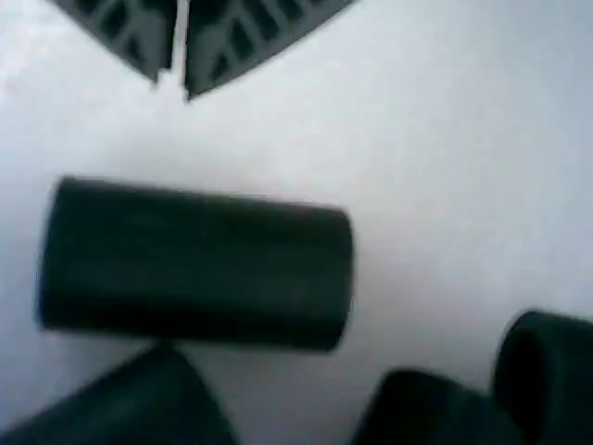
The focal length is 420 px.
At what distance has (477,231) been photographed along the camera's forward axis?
0.521 ft

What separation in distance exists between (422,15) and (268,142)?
63 mm

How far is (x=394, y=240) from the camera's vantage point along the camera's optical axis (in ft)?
0.529

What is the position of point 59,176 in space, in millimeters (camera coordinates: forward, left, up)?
(155, 85, 14)

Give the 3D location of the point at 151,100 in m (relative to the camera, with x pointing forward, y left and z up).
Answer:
(0.144, 0.047, 0.039)

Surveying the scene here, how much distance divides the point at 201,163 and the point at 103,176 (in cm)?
3.7

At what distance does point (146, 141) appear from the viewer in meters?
0.149

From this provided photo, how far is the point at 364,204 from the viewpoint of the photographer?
0.156 metres

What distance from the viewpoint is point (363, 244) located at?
162 mm

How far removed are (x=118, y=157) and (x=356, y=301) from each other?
4.20 inches

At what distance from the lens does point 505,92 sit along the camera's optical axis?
140 millimetres

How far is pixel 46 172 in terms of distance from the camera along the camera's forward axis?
0.155 meters

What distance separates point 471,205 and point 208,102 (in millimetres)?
101

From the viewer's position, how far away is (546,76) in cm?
13.8
